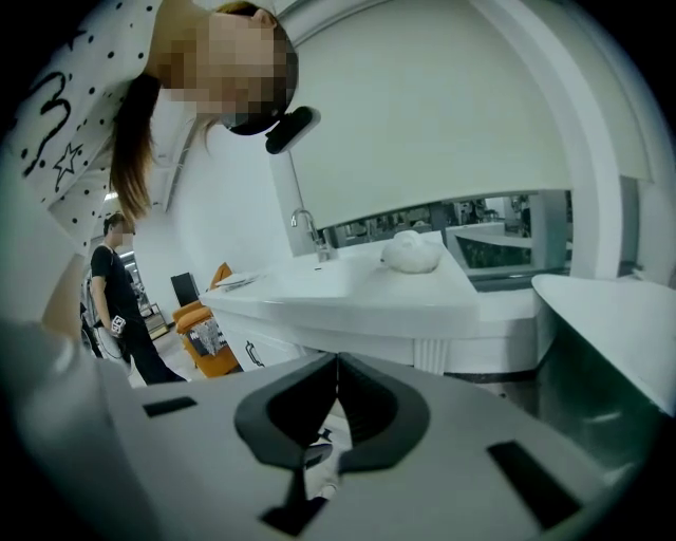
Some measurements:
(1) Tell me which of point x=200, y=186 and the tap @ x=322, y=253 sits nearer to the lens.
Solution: The tap @ x=322, y=253.
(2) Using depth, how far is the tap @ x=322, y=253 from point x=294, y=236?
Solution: My estimate is 322 millimetres.
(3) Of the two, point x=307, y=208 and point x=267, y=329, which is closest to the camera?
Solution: Point x=267, y=329 is the nearer one.
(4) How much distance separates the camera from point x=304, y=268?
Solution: Somewhere near 769 millimetres.
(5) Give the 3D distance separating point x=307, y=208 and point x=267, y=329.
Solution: 804 millimetres or so.
